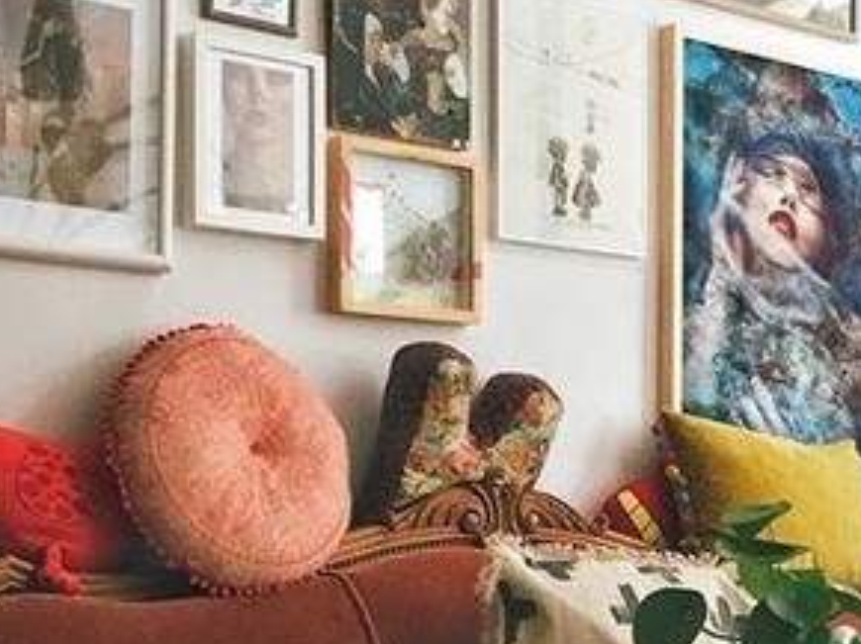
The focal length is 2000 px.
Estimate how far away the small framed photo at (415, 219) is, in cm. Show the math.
Edges: (404, 145), (404, 324)
Real size: about 27.6 cm
Apparent size = 324 - 145 = 179 px
Distance from the camera = focal length * real size / apparent size = 2000 * 27.6 / 179 = 308.4 cm
